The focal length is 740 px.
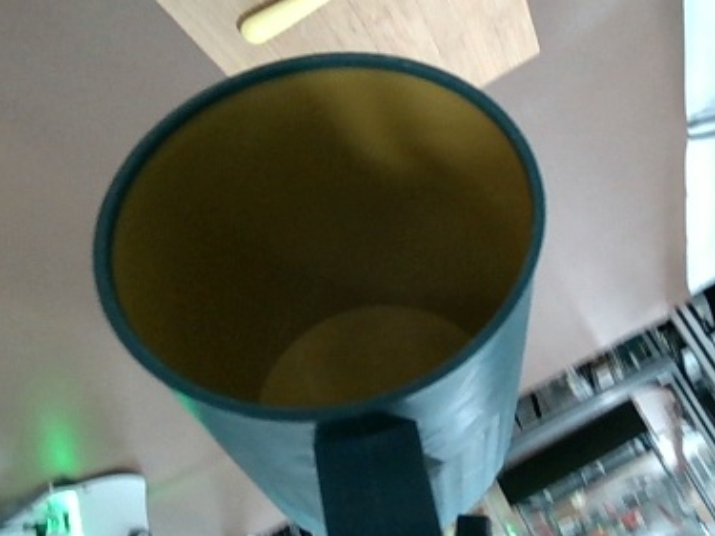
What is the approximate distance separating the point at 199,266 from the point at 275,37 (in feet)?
1.408

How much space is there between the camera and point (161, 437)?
1.100 metres

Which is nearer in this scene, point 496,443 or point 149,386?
point 496,443

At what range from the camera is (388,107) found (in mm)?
165

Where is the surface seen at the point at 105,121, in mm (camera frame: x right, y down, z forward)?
(-190, -112, 602)

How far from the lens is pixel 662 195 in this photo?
1.072 m

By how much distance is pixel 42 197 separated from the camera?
643 millimetres

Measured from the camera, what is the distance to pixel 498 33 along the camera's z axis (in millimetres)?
648

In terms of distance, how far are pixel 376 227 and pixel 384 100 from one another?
4.3cm

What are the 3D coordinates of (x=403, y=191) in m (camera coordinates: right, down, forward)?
(0.012, -0.019, 0.185)

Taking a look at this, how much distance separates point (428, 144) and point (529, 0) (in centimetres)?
53.9

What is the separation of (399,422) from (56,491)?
1.105 m

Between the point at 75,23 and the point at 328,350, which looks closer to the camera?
the point at 328,350

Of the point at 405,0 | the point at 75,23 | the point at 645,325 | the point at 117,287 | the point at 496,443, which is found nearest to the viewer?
the point at 117,287

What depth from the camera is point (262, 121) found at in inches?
6.60

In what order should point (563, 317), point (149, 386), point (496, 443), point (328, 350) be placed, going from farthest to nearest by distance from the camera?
point (563, 317) > point (149, 386) > point (328, 350) > point (496, 443)

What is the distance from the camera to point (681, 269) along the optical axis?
54.00 inches

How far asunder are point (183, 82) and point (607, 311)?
1.044 meters

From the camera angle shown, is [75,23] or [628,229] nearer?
[75,23]

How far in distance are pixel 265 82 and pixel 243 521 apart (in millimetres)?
1559

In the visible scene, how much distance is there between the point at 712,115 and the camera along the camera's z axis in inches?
36.57

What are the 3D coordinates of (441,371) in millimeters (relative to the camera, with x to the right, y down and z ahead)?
(14, 17, 119)

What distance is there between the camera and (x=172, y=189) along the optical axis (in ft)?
0.533
